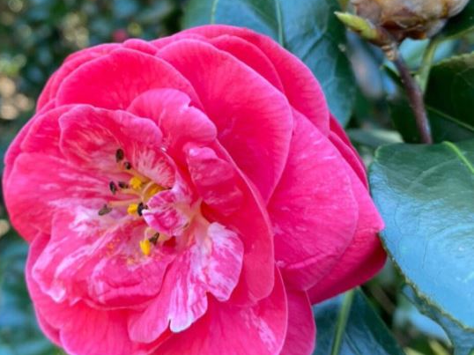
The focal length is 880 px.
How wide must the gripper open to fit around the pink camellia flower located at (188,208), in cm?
7.8 cm.

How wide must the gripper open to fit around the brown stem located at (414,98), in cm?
0.3 cm.

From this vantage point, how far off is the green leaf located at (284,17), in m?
0.231 m.

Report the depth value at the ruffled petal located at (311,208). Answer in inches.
6.9 in.

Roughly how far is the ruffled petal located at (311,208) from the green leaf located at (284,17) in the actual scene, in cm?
7.0 cm.

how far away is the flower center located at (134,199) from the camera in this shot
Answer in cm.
20.3 cm.

